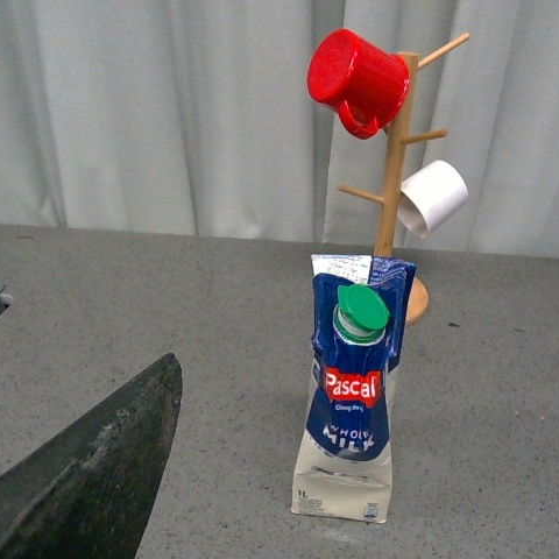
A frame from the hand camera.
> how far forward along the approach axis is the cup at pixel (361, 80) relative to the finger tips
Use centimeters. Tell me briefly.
Looks like 36.2 centimetres.
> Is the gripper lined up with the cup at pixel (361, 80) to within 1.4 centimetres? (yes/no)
No
